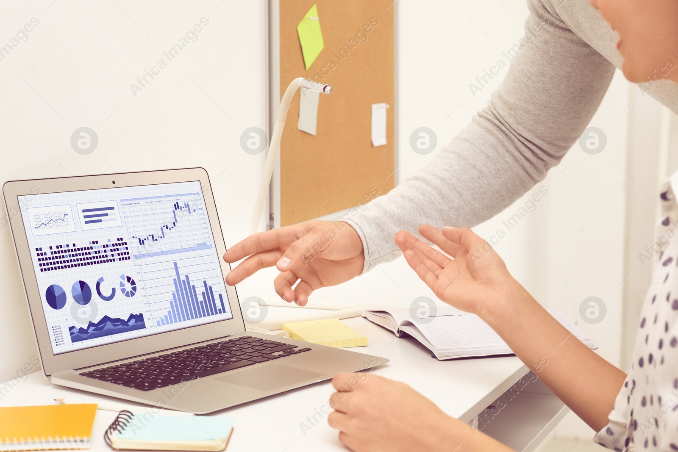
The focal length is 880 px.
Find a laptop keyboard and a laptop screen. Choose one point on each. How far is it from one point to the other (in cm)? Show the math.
Laptop keyboard: at (193, 362), depth ≈ 99.1 cm
Laptop screen: at (123, 262), depth ≈ 103.7 cm
Gap across the image ≈ 14.4 cm
Depth gap = 103.7 − 99.1 = 4.6 cm
Total distance = √(gap across the image² + depth gap²) = √(14.4² + 4.6²) = 15.1 cm
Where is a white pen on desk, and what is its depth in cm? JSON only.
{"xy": [120, 406], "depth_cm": 88.7}
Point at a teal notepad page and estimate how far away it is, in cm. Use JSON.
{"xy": [175, 428], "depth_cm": 82.1}
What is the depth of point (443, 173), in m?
1.239
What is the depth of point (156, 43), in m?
1.228
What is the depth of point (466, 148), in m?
1.264
